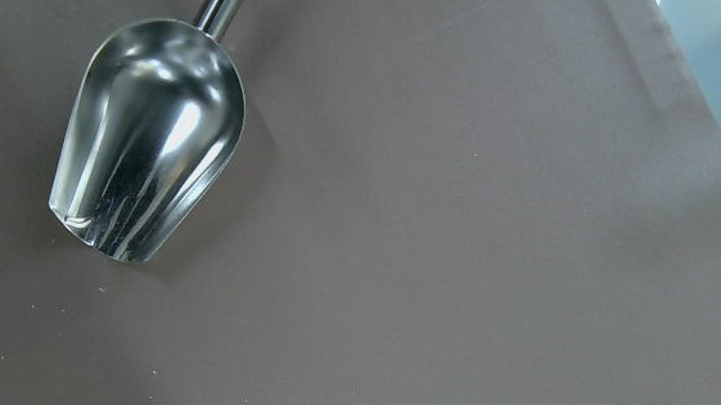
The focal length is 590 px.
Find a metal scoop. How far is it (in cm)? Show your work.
Location: (151, 139)
Edges: (85, 73), (243, 122)
Span in the image = √((243 - 85)² + (122 - 73)²) = 165 px
Real span ≈ 9.5 cm
Depth = focal length × real span / span in the image = 590 × 9.5 / 165 = 34.0 cm
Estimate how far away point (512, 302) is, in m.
0.391
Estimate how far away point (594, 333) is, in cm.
39.4
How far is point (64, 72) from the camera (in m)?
0.381
